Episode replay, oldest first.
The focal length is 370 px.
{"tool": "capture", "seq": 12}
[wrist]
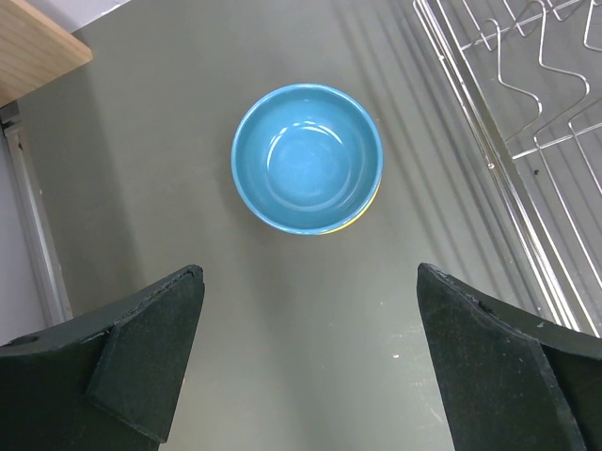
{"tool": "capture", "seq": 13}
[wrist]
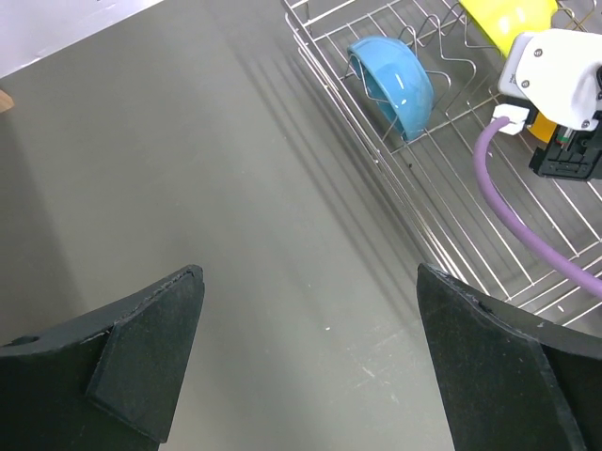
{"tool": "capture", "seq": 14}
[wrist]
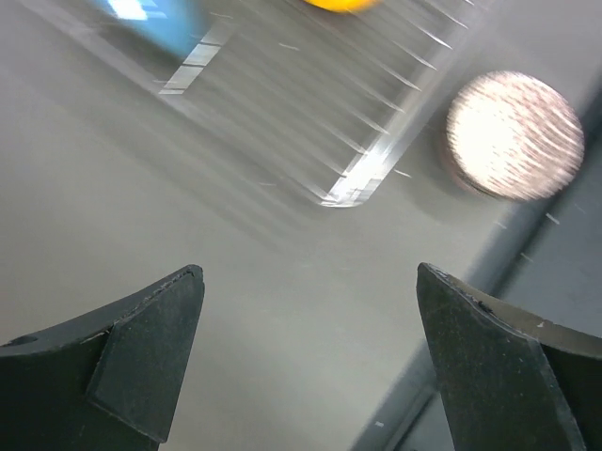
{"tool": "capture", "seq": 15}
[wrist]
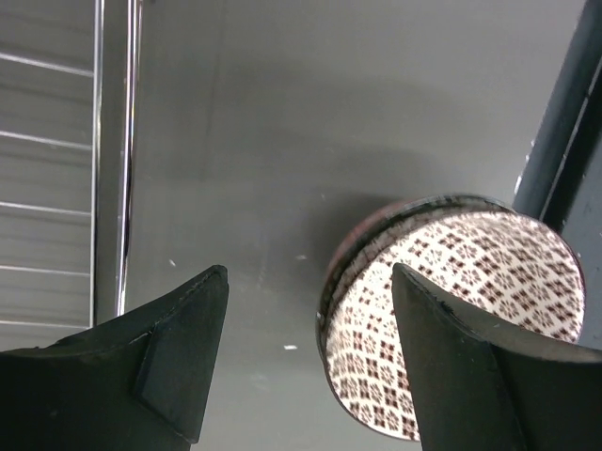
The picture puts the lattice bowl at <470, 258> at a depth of 0.195 meters.
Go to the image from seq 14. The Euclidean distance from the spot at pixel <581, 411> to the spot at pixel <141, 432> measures 0.099 meters.
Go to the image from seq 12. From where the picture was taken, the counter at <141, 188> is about 0.402 meters away.
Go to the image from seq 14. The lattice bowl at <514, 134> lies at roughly 0.327 meters from the camera.
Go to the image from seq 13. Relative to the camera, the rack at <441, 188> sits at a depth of 0.420 meters.
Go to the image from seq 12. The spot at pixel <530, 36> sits 0.337 meters from the camera.
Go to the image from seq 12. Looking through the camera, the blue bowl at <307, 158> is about 0.323 meters away.
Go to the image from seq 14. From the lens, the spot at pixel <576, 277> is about 0.383 meters away.
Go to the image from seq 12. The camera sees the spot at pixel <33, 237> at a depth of 0.424 meters.
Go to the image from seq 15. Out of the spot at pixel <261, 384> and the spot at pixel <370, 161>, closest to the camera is the spot at pixel <370, 161>.
